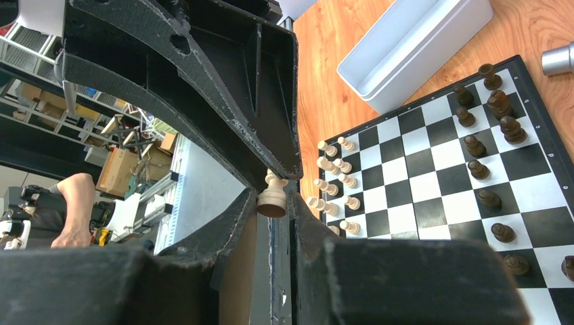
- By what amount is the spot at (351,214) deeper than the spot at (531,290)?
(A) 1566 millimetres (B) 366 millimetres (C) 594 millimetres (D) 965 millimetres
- (B) 366 millimetres
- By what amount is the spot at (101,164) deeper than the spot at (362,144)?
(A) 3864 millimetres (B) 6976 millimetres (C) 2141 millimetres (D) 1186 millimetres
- (A) 3864 millimetres
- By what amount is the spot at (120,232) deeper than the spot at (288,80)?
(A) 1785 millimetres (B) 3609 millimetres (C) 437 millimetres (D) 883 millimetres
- (D) 883 millimetres
